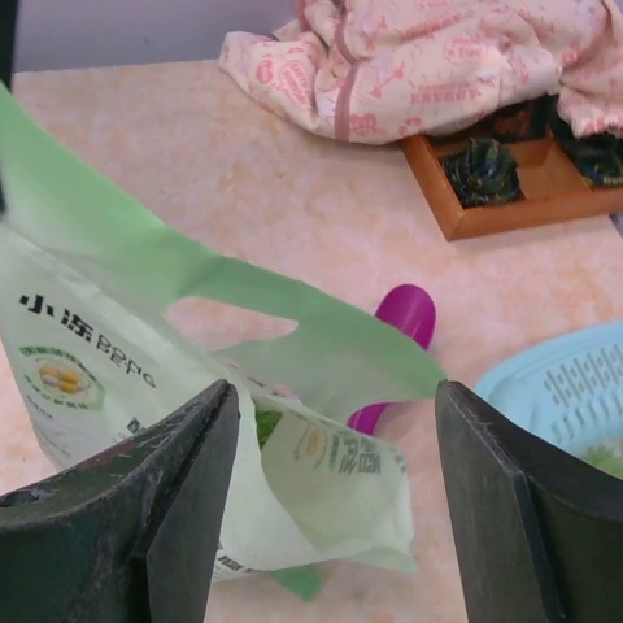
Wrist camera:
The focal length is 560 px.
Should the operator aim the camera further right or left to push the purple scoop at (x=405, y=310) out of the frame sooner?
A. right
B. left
B
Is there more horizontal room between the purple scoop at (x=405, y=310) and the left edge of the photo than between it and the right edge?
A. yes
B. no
A
